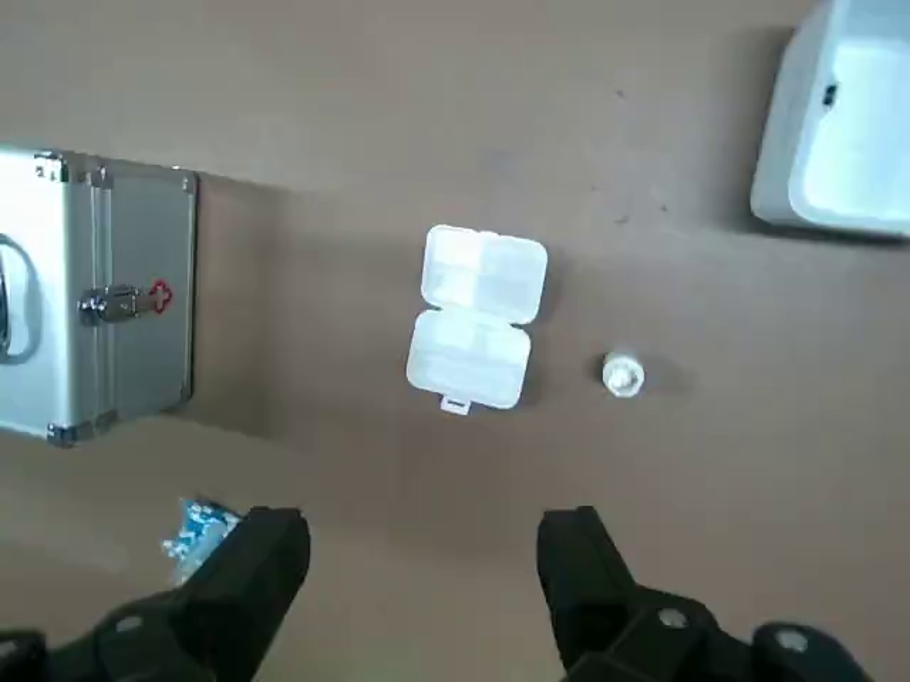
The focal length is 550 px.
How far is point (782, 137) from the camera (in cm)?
37.4
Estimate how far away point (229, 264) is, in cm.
57.2
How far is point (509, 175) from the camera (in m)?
0.487
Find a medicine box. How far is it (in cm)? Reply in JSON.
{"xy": [477, 331], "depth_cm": 50.8}
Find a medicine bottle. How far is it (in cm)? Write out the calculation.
Location: (622, 372)
Endpoints: (622, 353), (622, 398)
Apparent size = 398 - 353 = 45 px
True size ≈ 3.8 cm
Depth = focal length × true size / apparent size = 550 × 3.8 / 45 = 46.4 cm
